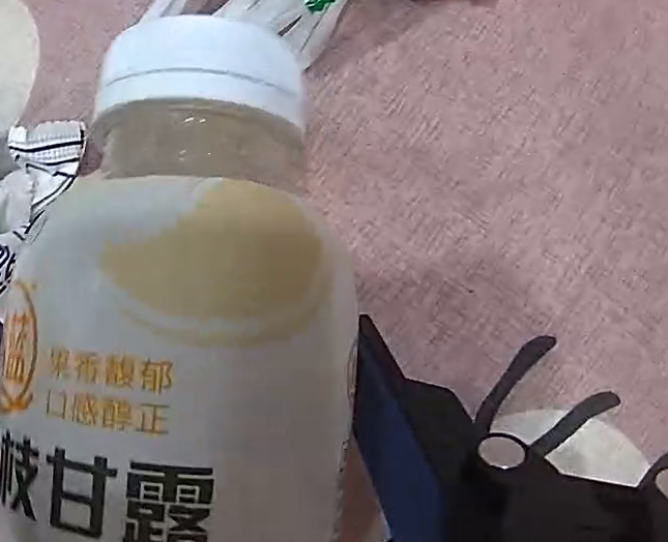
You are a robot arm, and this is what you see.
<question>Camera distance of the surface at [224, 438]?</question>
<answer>Close to 8.3 centimetres.</answer>
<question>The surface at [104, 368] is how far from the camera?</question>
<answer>It's about 8.1 centimetres away.</answer>
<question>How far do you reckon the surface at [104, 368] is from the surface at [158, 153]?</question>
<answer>3.5 centimetres</answer>
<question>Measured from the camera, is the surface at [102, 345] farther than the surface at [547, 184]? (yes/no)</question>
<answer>No</answer>
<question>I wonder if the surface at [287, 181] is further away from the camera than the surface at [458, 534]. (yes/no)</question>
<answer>Yes</answer>
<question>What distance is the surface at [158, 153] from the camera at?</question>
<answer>9.6 centimetres from the camera.</answer>
